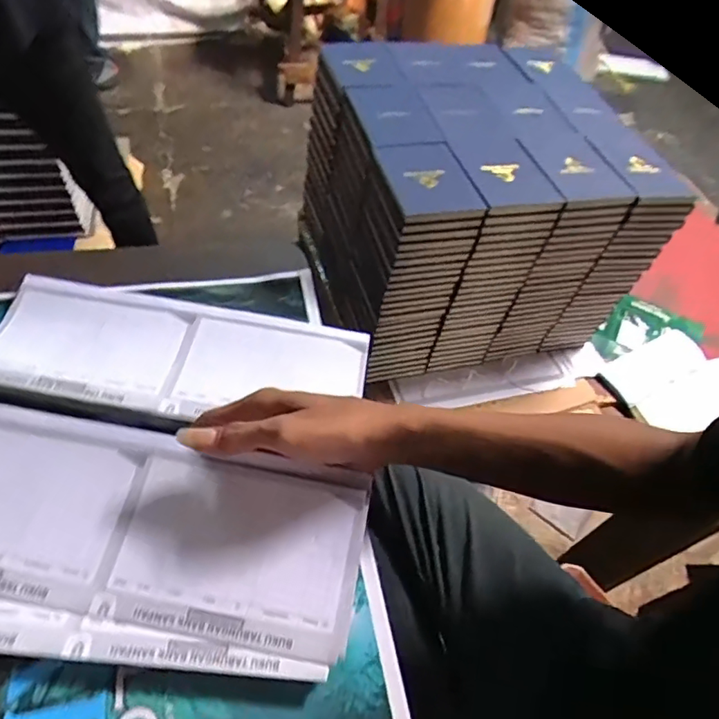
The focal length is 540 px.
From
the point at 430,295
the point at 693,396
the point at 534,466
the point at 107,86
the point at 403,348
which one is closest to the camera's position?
the point at 534,466

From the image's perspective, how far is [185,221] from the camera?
1.663 meters

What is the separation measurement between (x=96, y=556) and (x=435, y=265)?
2.634 feet

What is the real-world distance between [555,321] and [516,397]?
0.203 metres

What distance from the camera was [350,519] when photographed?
36.3 centimetres

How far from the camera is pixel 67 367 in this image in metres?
0.428

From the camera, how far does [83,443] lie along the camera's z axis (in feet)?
1.243

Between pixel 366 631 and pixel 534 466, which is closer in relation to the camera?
pixel 366 631

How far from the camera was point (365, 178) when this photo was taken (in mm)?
1074

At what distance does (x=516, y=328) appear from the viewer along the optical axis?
1.262 m

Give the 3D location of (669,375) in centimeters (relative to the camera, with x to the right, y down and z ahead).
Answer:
(80.2, 4.0, 140.0)

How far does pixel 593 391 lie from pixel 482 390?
299mm

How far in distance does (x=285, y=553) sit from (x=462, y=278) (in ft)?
2.636

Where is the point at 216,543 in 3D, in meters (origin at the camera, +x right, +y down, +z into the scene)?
(-0.094, 0.120, 0.353)

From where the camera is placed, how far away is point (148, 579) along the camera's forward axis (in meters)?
0.341

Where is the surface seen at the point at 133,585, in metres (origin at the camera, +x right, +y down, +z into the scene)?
(-0.141, 0.142, 0.339)

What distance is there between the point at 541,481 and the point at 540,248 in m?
0.755

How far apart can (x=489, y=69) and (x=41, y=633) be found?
1.345 metres

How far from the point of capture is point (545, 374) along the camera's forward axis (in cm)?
133.3

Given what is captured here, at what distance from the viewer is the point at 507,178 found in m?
1.022

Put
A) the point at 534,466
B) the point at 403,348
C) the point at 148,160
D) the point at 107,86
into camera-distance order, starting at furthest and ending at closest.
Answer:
1. the point at 107,86
2. the point at 148,160
3. the point at 403,348
4. the point at 534,466

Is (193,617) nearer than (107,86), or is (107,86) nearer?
(193,617)

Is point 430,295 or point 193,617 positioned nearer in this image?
point 193,617
